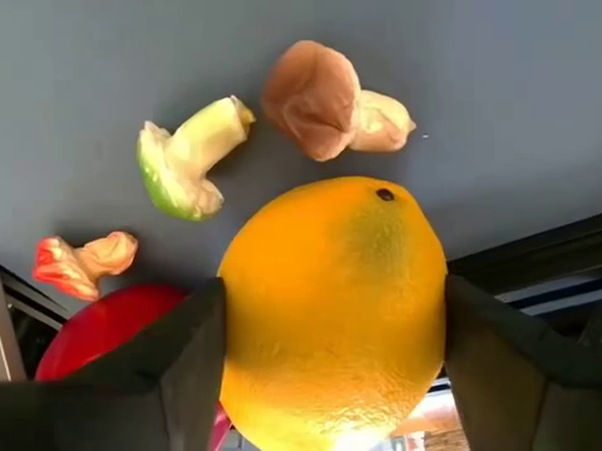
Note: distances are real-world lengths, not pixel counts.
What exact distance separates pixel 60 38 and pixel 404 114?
74 mm

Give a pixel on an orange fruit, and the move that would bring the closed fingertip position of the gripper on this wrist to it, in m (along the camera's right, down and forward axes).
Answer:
(330, 307), offset (-0.002, -0.001, -0.025)

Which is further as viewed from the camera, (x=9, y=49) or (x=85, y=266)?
(x=85, y=266)

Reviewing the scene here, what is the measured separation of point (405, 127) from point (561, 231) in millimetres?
70

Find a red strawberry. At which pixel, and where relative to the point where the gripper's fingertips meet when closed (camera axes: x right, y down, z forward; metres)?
[113, 332], offset (-0.065, 0.014, 0.012)

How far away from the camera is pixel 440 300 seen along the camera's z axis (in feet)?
0.299

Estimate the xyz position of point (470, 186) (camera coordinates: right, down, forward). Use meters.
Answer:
(0.047, -0.011, 0.114)

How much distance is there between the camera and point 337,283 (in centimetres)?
8.5

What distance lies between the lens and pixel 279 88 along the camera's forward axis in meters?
0.081

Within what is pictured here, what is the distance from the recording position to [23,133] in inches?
3.83

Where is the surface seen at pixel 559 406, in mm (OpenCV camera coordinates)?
(36, 25, 57)

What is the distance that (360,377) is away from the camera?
85 millimetres

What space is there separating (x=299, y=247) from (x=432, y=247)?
0.031 meters

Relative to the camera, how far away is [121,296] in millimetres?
133

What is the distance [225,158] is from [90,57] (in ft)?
0.121

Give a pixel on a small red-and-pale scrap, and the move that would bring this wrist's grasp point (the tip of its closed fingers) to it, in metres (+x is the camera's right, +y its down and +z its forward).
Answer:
[80, 261], offset (-0.075, -0.007, 0.012)

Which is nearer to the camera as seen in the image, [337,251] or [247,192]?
[337,251]

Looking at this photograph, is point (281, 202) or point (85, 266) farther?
point (85, 266)

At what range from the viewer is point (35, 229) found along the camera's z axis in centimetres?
12.1

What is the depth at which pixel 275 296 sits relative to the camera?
0.087 metres
